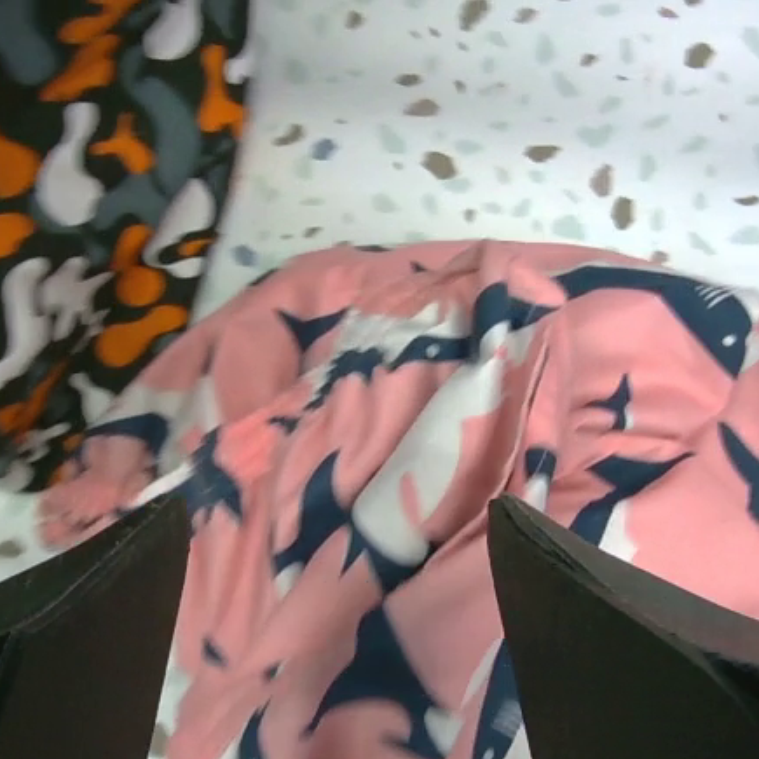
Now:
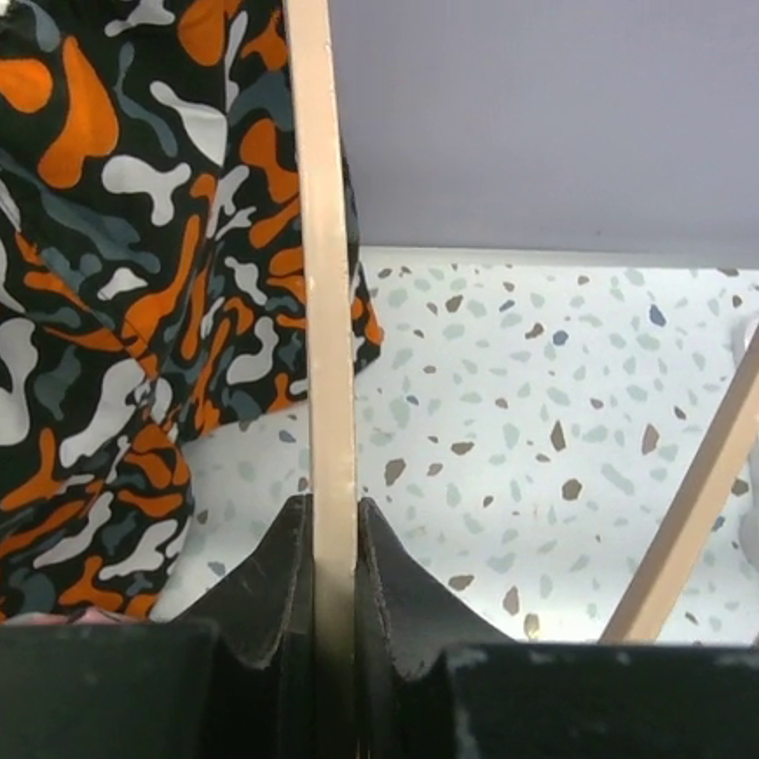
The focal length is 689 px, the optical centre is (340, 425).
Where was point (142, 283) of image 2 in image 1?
out of view
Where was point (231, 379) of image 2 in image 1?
out of view
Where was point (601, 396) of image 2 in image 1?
out of view
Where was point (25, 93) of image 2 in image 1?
out of view
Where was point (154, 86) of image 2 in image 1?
out of view
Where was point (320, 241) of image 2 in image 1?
moved
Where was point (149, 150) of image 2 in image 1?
out of view
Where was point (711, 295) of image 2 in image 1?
out of view
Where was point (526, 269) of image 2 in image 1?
out of view
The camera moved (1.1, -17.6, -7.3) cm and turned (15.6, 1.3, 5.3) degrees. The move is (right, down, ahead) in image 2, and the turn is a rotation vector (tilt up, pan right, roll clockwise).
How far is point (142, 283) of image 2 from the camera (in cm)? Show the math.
Same point in image 1: out of view, so can't triangulate
Depth by eye ≈ 29.8 cm
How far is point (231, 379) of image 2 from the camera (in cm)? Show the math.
Same point in image 1: out of view, so can't triangulate
Depth by eye ≈ 53.8 cm
